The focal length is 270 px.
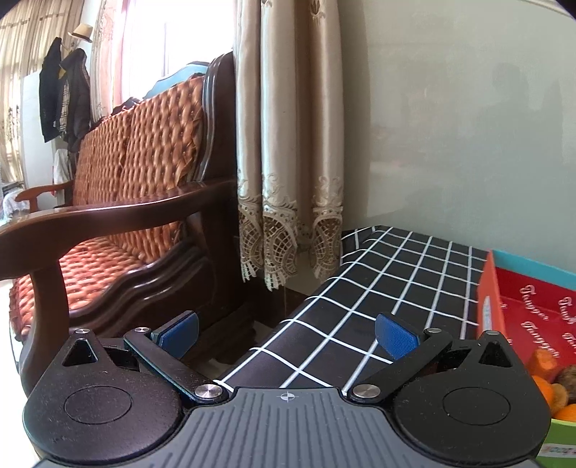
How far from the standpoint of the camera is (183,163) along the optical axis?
0.580m

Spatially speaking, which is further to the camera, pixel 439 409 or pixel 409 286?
pixel 409 286

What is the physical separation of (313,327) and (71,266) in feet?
2.559

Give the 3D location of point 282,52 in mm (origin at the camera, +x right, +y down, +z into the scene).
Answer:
(-8, -346, 382)

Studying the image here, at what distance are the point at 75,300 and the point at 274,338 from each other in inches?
19.69

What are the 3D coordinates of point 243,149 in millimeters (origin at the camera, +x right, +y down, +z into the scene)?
(-81, -184, 471)

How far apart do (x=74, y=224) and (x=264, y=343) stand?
0.334 meters

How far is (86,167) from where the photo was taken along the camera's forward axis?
1.197 meters

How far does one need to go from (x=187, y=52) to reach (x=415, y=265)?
1.135 meters

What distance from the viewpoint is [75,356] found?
6.7cm

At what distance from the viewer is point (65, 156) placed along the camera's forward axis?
1.433 m

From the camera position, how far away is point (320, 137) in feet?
1.554

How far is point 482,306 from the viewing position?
22.1 centimetres

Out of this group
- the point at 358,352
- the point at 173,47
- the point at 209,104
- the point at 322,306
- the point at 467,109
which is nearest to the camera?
the point at 358,352

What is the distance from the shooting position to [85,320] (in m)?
0.403

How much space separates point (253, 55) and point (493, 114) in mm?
455

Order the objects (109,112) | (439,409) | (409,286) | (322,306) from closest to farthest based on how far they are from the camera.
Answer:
(439,409)
(322,306)
(409,286)
(109,112)

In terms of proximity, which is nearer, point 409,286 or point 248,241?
point 409,286

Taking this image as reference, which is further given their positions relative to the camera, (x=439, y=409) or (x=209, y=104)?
(x=209, y=104)

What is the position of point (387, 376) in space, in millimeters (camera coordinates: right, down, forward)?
(28, 36, 66)

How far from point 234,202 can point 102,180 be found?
0.830 meters

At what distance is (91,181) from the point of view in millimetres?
1092

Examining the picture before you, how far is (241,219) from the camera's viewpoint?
1.715 feet
